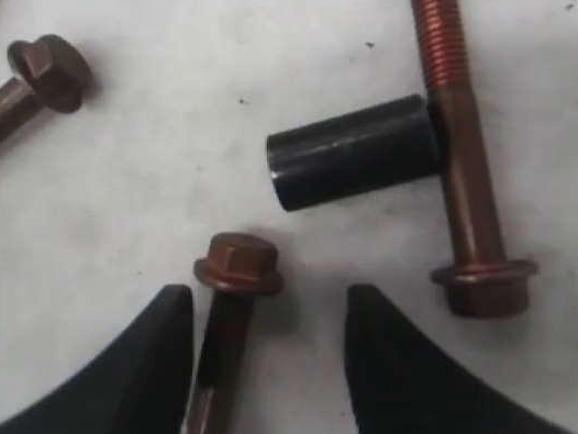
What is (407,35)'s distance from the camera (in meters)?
0.121

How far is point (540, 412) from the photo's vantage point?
0.122 meters

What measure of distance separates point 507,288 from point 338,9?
0.071 metres

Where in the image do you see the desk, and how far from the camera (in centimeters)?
(139, 189), 13.3 centimeters

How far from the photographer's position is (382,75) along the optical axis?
4.82 inches

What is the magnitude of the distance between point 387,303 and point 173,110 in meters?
0.068

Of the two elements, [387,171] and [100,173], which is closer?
[387,171]

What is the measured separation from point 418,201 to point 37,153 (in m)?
0.096

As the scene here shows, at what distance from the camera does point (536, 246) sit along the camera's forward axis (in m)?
0.120

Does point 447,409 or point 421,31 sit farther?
point 421,31

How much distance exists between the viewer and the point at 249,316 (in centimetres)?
12.5

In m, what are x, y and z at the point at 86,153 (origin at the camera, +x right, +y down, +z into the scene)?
(-0.052, -0.016, 0.135)

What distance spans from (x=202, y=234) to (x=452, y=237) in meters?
0.057

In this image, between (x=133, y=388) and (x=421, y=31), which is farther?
(x=421, y=31)

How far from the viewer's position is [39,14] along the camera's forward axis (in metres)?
0.135

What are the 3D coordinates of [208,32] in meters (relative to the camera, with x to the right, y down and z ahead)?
(-0.020, -0.045, 0.128)

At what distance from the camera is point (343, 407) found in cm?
12.9

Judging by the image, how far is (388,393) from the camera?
92mm
